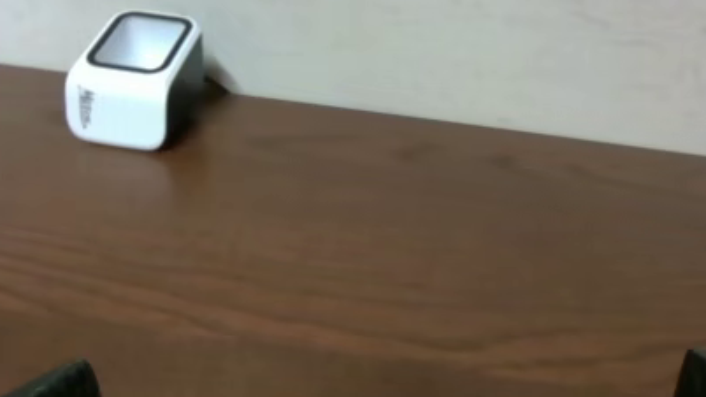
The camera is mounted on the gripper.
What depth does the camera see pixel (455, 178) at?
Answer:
It's 19.9in away.
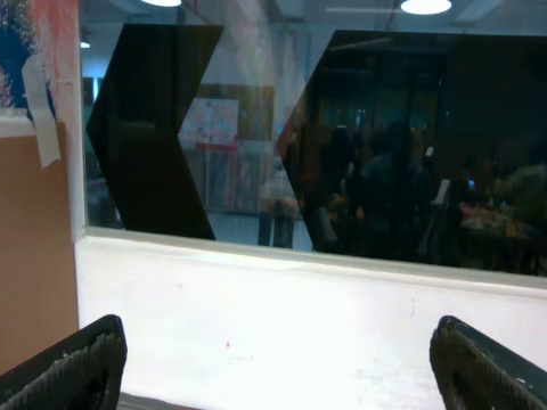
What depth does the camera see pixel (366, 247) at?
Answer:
It's 27.8in away.
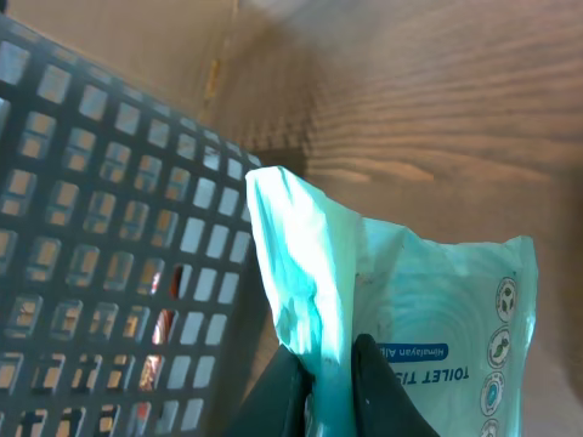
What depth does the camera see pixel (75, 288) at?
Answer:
It's 10.4in away.
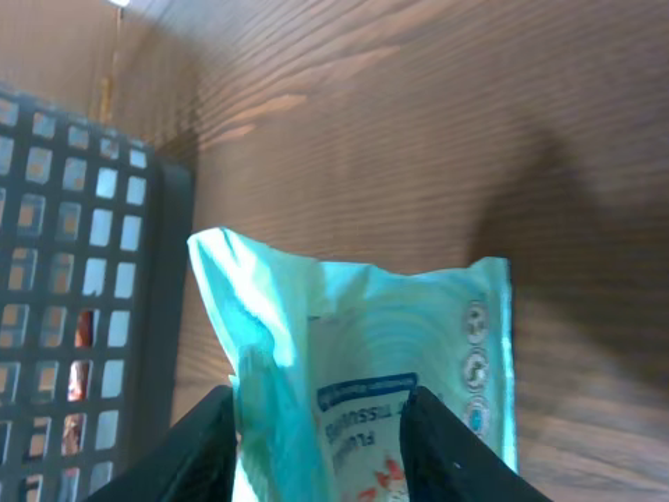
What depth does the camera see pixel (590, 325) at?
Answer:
It's 5.7in away.
